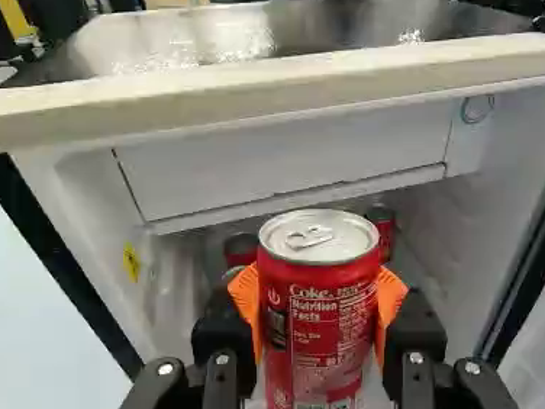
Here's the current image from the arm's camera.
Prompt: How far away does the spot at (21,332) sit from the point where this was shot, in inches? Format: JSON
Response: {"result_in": 43.8}

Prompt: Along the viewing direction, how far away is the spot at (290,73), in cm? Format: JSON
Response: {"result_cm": 22.6}

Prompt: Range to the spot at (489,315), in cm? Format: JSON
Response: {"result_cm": 43.6}

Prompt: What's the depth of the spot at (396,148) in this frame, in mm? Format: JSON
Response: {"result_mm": 361}

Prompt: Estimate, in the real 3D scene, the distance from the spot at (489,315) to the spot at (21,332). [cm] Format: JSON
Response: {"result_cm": 125.6}

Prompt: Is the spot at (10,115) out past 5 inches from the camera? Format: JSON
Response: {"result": true}

